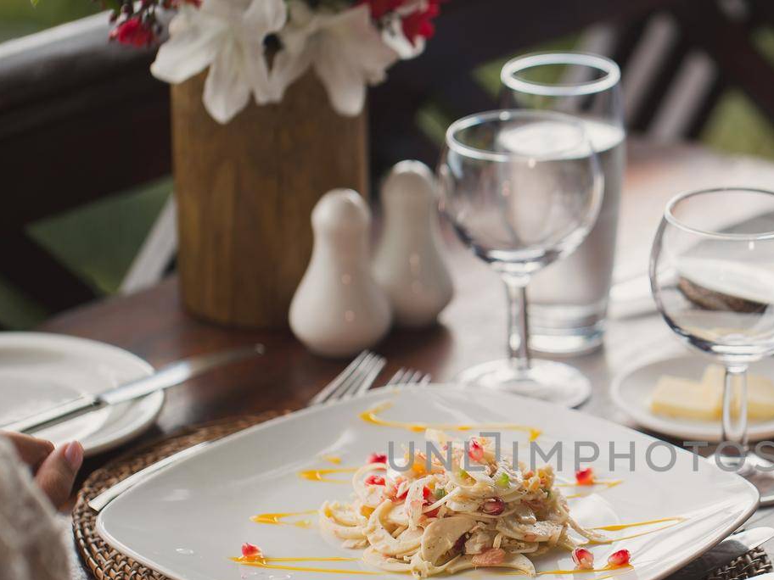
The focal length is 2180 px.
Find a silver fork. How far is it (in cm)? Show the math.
Position in the image: (329, 393)
Edge pixels: (91, 501), (387, 359)
Apparent size = √((387 - 91)² + (501 - 359)²) = 328 px
Physical size ≈ 18.7 cm
Distance = focal length · physical size / apparent size = 2180 · 18.7 / 328 = 124.3 cm
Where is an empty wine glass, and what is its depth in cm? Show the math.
Position in the image: (740, 300)
Edge pixels: (726, 189), (767, 504)
Apparent size = √((767 - 726)² + (504 - 189)²) = 318 px
Physical size ≈ 15.7 cm
Distance = focal length · physical size / apparent size = 2180 · 15.7 / 318 = 107.6 cm
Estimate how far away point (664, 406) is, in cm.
118.7
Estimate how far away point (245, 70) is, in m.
1.223
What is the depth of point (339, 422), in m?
1.142
